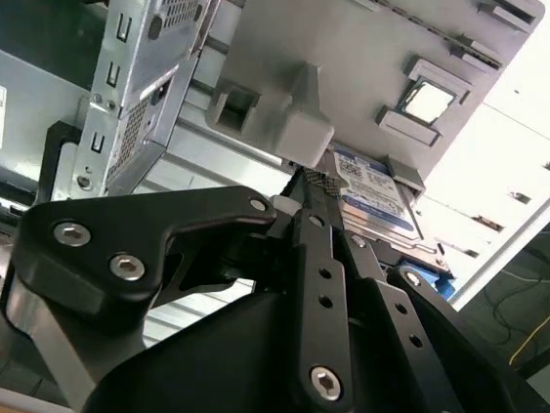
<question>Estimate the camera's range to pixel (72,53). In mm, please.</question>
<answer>312 millimetres</answer>
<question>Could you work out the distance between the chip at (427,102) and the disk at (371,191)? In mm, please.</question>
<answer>102 millimetres</answer>
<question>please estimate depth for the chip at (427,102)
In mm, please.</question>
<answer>329 millimetres</answer>
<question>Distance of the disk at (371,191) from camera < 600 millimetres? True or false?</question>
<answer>true</answer>
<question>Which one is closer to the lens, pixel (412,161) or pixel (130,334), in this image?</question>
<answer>pixel (130,334)</answer>
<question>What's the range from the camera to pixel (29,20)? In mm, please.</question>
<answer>299 millimetres</answer>
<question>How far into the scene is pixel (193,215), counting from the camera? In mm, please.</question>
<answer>96 millimetres</answer>
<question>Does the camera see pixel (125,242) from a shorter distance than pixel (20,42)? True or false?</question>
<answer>true</answer>
